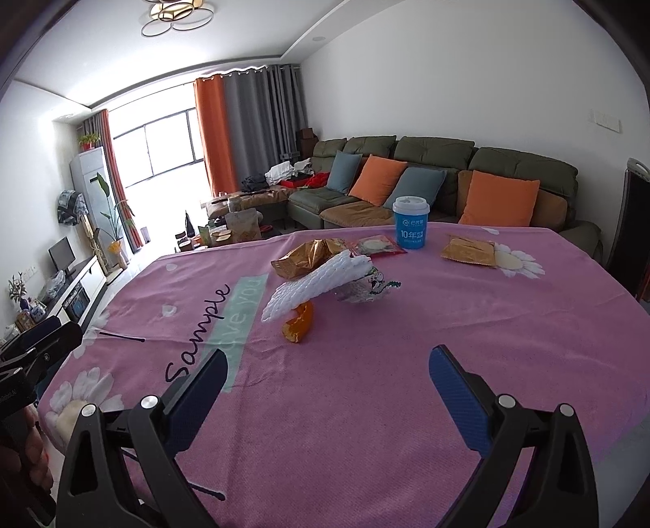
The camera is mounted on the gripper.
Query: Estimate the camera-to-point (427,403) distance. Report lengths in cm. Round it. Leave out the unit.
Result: 17
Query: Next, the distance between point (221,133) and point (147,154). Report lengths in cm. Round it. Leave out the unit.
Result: 167
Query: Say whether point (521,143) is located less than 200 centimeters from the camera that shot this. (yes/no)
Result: Yes.
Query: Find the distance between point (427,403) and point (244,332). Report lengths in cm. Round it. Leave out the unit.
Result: 20
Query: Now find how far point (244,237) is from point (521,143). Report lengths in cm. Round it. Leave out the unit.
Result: 176
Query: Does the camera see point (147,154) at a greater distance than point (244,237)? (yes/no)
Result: Yes.
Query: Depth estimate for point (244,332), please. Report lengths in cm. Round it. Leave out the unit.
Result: 26
